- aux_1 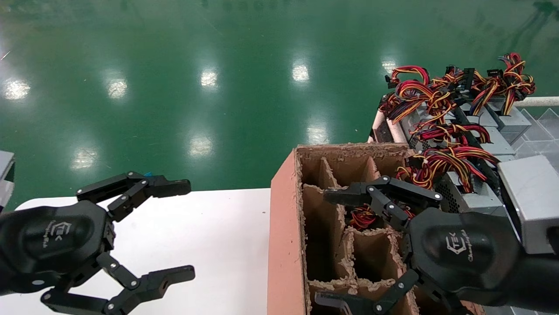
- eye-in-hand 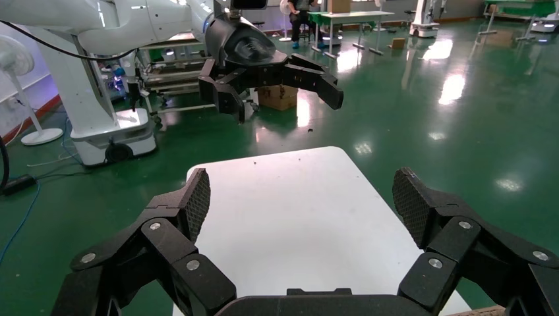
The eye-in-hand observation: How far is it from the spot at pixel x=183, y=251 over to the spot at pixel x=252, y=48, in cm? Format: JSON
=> {"answer_cm": 31.8}
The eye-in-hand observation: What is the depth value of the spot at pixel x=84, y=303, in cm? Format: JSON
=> {"answer_cm": 7.2}
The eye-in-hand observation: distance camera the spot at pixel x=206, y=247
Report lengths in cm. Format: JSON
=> {"answer_cm": 60.6}
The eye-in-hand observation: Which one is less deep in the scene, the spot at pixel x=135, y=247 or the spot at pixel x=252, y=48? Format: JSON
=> {"answer": "spot at pixel x=135, y=247"}
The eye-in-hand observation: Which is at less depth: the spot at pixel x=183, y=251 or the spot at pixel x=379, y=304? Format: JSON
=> {"answer": "spot at pixel x=379, y=304"}
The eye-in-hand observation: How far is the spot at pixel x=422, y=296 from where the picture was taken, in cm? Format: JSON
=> {"answer_cm": 7.0}
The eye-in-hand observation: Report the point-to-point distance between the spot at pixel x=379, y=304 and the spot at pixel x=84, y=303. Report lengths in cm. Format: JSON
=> {"answer_cm": 7.2}
